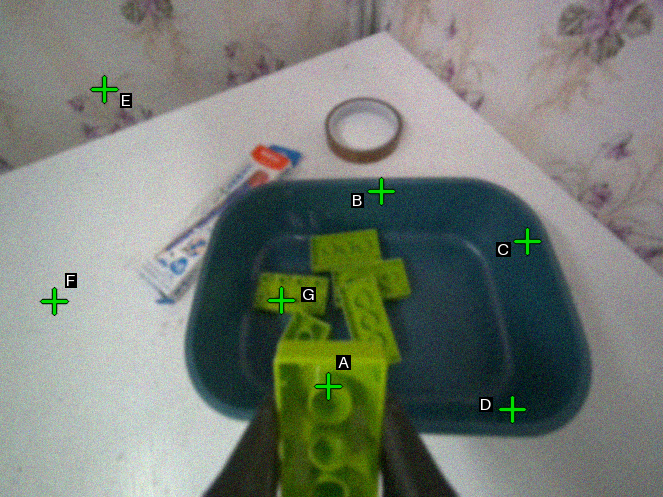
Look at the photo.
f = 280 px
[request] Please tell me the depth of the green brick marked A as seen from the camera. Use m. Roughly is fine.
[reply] ~0.08 m
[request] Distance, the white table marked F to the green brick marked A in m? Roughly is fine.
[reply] ~0.33 m
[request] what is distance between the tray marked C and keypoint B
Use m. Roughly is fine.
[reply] ~0.11 m
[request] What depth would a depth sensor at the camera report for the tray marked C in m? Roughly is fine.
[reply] ~0.21 m
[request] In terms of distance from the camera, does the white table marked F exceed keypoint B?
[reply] yes
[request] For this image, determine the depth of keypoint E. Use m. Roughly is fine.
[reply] ~0.39 m
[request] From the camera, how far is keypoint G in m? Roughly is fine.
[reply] ~0.24 m
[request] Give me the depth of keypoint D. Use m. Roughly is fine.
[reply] ~0.18 m
